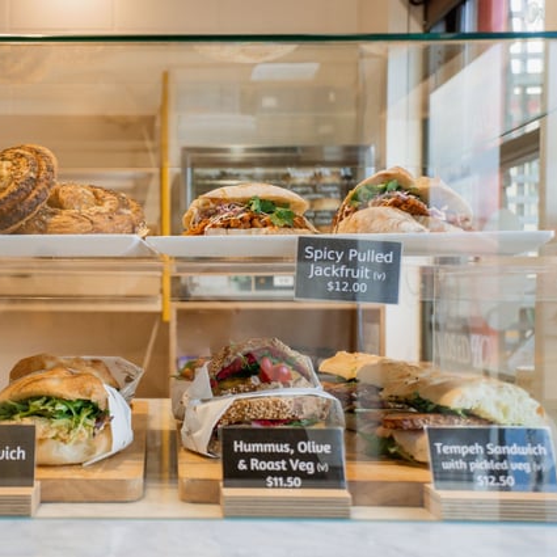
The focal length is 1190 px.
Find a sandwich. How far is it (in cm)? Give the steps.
Position in the image: (443, 405)
Edges: (362, 431), (537, 403)
Size in the image = √((537 − 362)² + (431 − 403)²) = 177 px
Actual size ≈ 14.0 cm
Depth = focal length × actual size / size in the image = 1190 × 14.0 / 177 = 94.1 cm
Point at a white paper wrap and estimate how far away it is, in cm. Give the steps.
Position in the image: (216, 408)
Edges: (182, 425), (336, 399)
Size in the image = √((336 − 182)² + (425 − 399)²) = 156 px
Actual size ≈ 12.9 cm
Depth = focal length × actual size / size in the image = 1190 × 12.9 / 156 = 98.4 cm
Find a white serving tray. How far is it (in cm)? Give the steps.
Position in the image: (409, 243)
Edges: (150, 243), (551, 235)
Size in the image = √((551 − 150)² + (243 − 235)²) = 401 px
Actual size ≈ 32.2 cm
Depth = focal length × actual size / size in the image = 1190 × 32.2 / 401 = 95.6 cm
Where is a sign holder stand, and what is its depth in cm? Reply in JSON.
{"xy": [498, 505], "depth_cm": 86.6}
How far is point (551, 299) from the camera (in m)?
0.919
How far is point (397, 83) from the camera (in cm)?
98.5
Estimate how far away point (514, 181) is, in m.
0.937
